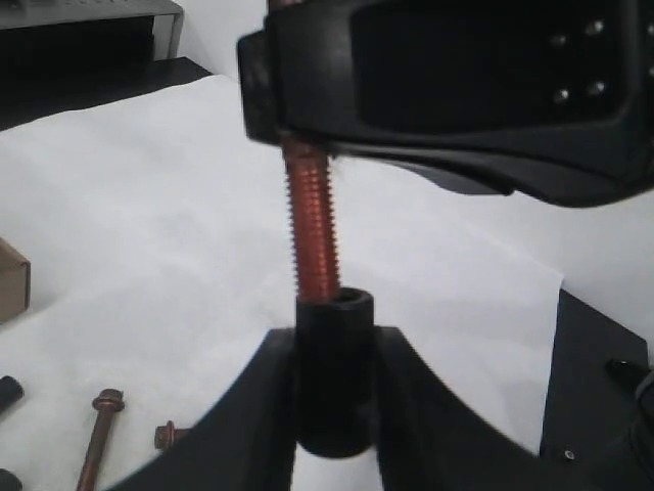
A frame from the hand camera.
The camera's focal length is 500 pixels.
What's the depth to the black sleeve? 10 cm
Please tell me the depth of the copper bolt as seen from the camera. 11 cm
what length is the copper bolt 3 cm
